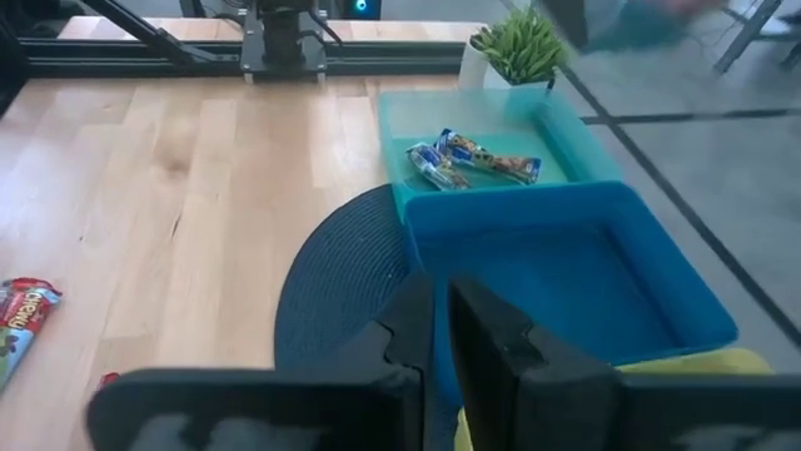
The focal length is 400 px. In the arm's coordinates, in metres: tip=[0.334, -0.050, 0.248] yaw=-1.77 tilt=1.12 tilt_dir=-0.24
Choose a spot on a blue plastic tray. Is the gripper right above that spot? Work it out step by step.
Blue plastic tray: pixel (568, 248)
Spot straight below the gripper: below the picture
Gap right in the picture ≈ 0.211 m
Gap up in the picture ≈ 0.242 m
Picture right, in the arm's axes = (cos(yaw), sin(yaw)) = (cos(-1.77), sin(-1.77)) = (-0.198, -0.980)
Picture up, in the arm's axes = (-sin(yaw), cos(yaw)) = (0.980, -0.198)
Move = gap right × picture right + gap up × picture up = 0.211 × (-0.198, -0.980) + 0.242 × (0.980, -0.198) = (0.195, -0.255) m
Goal = tip + move = (0.334, -0.050) + (0.195, -0.255) = (0.529, -0.305) m
Distance to move = √(0.195² + (-0.255)²) = 0.321 m
Lined up (within 0.02 m)? 0.321 ≥ 0.02, so no
